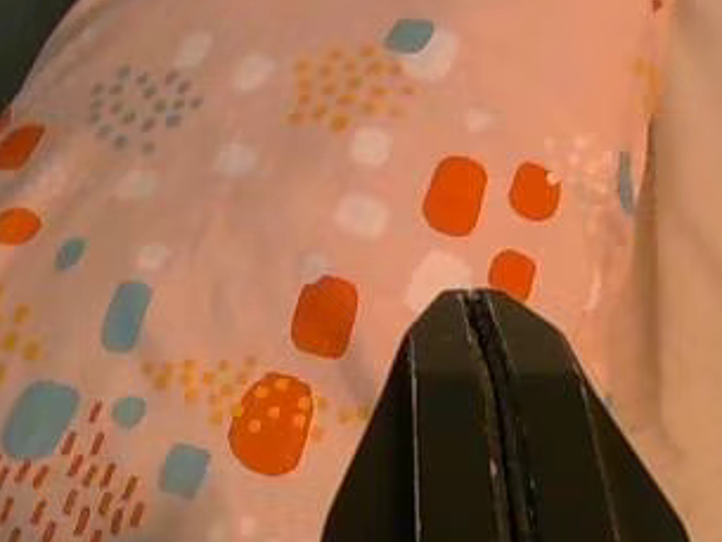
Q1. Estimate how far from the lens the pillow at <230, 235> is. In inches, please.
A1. By my estimate, the pillow at <230, 235> is 14.3 inches from the camera.

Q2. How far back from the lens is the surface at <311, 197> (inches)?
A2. In this image, the depth of the surface at <311, 197> is roughly 14.5 inches.

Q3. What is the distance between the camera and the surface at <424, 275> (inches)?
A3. The image puts the surface at <424, 275> at a depth of 13.9 inches.

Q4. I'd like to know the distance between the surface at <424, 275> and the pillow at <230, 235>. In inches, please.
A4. The surface at <424, 275> and the pillow at <230, 235> are 2.9 inches apart.

